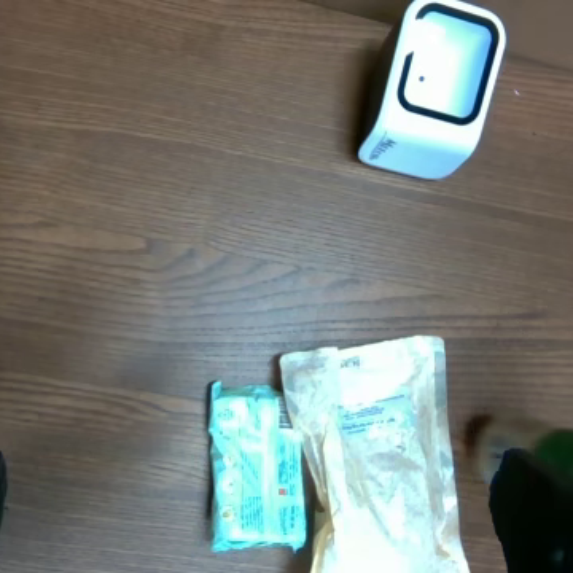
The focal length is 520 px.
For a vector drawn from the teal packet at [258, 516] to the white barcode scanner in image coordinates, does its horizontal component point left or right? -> Right.
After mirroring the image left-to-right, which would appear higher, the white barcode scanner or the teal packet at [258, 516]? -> The white barcode scanner.
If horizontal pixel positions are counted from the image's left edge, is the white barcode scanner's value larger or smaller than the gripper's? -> Larger.
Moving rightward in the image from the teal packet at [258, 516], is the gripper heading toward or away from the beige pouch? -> Toward.
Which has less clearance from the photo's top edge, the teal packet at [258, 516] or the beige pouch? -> The beige pouch.
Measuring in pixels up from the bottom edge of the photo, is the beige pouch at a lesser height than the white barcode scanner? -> Yes.
